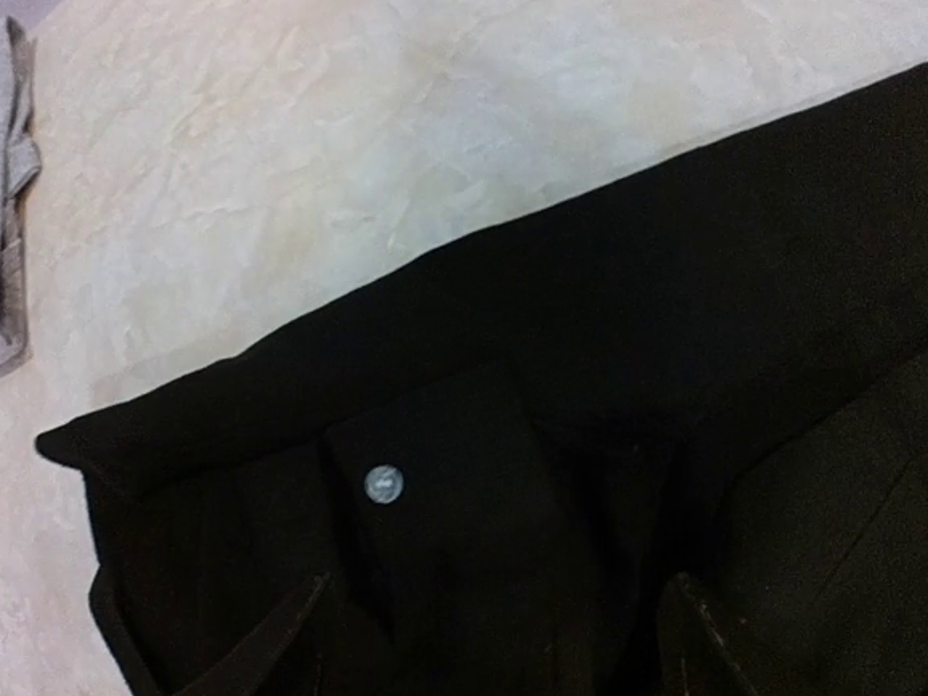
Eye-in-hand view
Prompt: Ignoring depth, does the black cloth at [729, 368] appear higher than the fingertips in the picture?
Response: yes

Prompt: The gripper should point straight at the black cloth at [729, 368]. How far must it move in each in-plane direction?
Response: right by 0.072m and up by 0.006m

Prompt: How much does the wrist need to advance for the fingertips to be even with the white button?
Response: 0.068m

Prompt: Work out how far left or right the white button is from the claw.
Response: left by 0.037m

